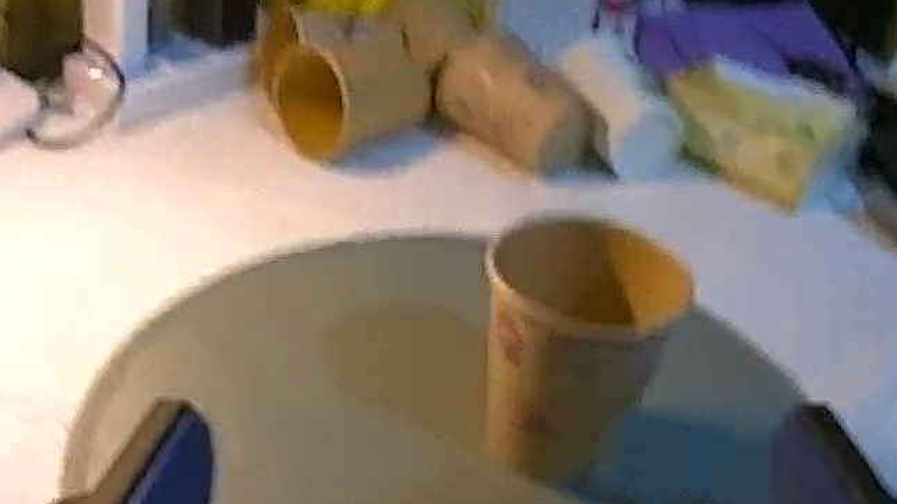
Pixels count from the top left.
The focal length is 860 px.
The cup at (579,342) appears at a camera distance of 26 centimetres.
